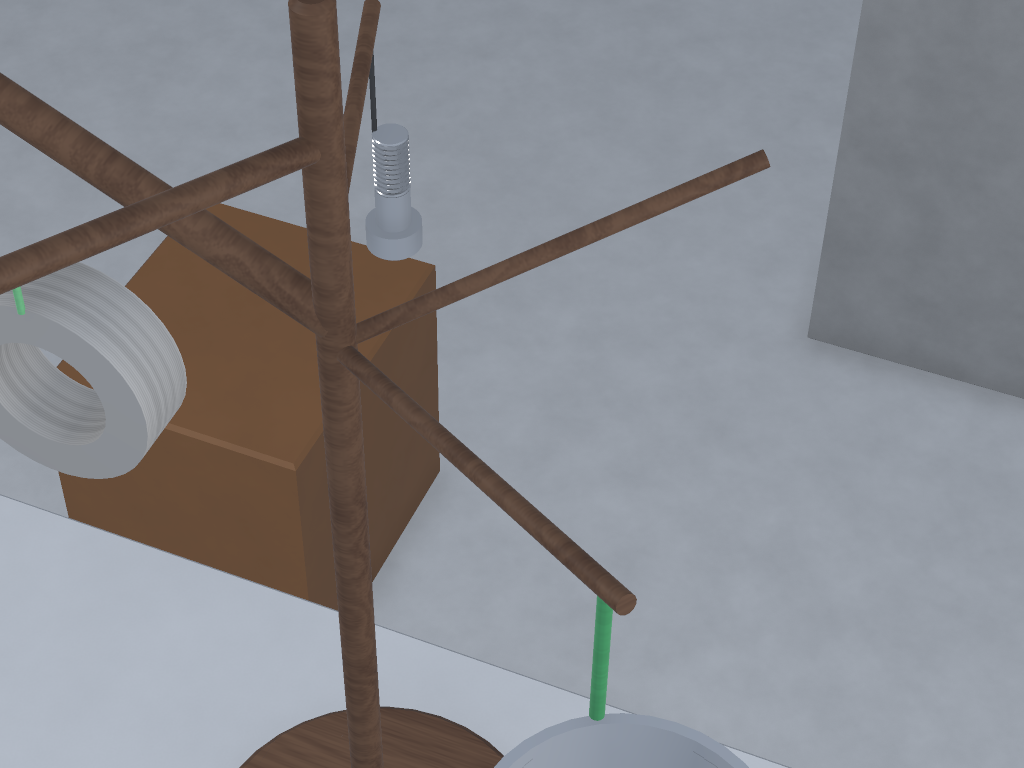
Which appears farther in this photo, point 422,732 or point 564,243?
point 422,732

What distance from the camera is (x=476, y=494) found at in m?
2.042

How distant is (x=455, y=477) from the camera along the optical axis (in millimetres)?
2059

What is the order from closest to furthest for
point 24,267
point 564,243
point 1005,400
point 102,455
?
point 24,267
point 102,455
point 564,243
point 1005,400

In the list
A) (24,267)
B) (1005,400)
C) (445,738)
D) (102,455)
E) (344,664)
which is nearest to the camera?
(24,267)

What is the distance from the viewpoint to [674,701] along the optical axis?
1.855 metres

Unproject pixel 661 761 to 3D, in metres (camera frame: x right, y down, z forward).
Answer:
(0.037, 0.094, 0.481)

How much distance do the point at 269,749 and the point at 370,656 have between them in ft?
0.450

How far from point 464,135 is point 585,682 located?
2.875ft

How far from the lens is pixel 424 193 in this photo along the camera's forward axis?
239.9cm

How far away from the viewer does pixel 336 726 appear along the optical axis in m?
0.763

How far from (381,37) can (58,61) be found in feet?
1.431

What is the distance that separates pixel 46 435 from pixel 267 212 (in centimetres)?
192.7

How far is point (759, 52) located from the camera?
2.622 meters

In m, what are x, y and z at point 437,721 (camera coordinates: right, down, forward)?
(-0.030, 0.134, 0.765)

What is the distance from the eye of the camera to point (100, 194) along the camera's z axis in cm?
239.0

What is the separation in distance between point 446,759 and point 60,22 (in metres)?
2.094

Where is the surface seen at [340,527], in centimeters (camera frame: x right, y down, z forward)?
(-5.3, 4.4, 59.0)

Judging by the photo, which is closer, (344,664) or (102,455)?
(102,455)

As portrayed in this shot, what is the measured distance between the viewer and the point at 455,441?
0.493m

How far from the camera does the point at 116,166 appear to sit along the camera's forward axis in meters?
0.526

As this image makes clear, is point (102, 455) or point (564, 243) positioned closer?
point (102, 455)

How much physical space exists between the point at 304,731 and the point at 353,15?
2025mm
